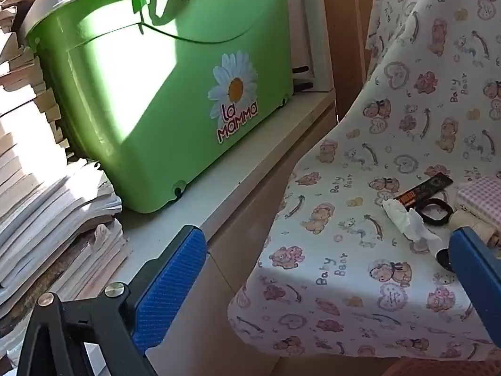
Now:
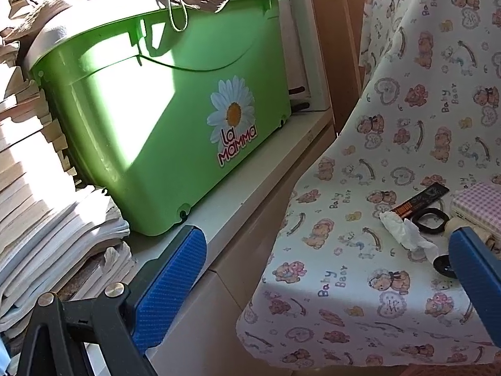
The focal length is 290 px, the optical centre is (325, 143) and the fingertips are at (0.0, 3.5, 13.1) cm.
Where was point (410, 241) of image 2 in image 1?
[414, 231]
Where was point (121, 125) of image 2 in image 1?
[118, 96]
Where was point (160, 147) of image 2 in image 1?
[157, 120]
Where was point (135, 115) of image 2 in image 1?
[133, 86]
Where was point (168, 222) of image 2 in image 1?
[162, 199]
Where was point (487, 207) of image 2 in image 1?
[492, 202]
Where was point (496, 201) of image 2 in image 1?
out of view
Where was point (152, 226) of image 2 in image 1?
[145, 202]
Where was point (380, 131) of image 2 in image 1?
[386, 116]
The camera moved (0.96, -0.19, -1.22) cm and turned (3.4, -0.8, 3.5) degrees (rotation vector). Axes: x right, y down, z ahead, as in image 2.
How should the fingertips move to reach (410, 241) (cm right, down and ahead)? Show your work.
Match in image 1: (414, 231)
Lens distortion: small
With the camera's turn undone = (414, 231) rotated by (-3.4, 0.8, -3.5) degrees = (426, 245)
Shift in x = 426 − 410 = 16 px
Pixels from centre = 426 − 325 = 101 px
Depth = (focal length × move right − pixels from centre × move ahead) ÷ shift = (290 × 0.96 − 101 × (-1.22)) ÷ 16 = (278.4 − (-123.22)) ÷ 16 = 401.62 ÷ 16 = 25.1 cm
Right of the camera ≈ 7.9 cm
Down from the camera ≈ 9.0 cm
From the fingertips = (right, down, depth) − fingertips = (7.9, 9.0, 25.1) − (0.0, 3.5, 13.1) = (7.9, 5.5, 12.0) cm
Is that point where the fingertips would close? no
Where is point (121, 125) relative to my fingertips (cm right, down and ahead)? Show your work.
Match in image 1: (118, 96)
Lens distortion: too large to triangulate
Depth ≈ 23.5 cm
Right of the camera ≈ -20.1 cm
Down from the camera ≈ -1.8 cm
From the fingertips = (right, down, depth) − fingertips = (-20.1, -1.8, 23.5) − (0.0, 3.5, 13.1) = (-20.1, -5.3, 10.4) cm
Is that point where the fingertips would close? no
